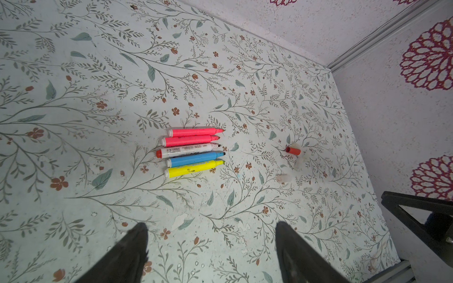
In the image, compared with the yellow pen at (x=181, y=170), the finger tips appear lower.
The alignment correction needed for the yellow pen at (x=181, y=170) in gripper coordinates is 5.4 centimetres left and 8.5 centimetres down.
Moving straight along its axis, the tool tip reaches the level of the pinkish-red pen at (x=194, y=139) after 21.8 centimetres.
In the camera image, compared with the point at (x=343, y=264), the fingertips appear higher.
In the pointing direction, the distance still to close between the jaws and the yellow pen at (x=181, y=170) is 16.9 centimetres.
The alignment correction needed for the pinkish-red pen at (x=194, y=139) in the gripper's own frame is 3.4 centimetres left and 5.3 centimetres down.
